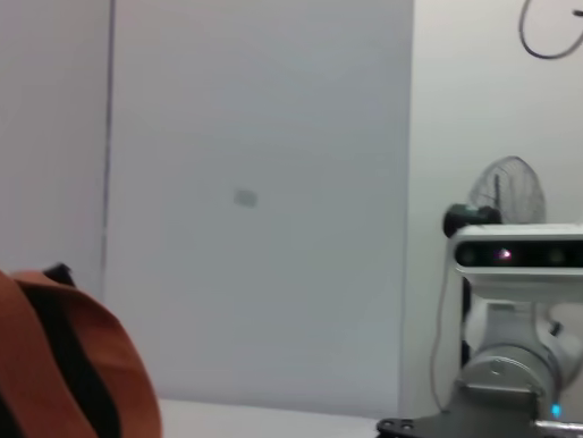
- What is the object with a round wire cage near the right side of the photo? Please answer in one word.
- Fan
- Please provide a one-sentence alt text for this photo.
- An orange item with a dark stripe stands at the left and robotic equipment at the right, in front of pale panels.
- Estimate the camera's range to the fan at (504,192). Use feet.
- 7.8 feet
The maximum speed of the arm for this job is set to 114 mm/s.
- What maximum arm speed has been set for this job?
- 114 mm/s
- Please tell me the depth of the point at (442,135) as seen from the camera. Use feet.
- 7.7 feet
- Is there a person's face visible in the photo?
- No, there is no person's face visible in the photo.
